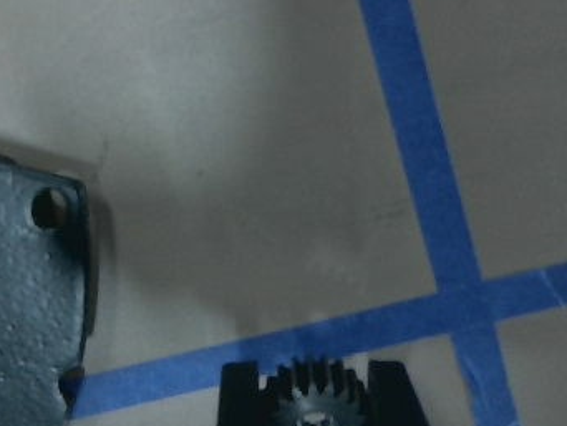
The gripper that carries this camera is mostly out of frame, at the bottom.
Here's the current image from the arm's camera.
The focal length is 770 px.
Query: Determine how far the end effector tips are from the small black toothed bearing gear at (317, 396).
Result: 1.7 centimetres
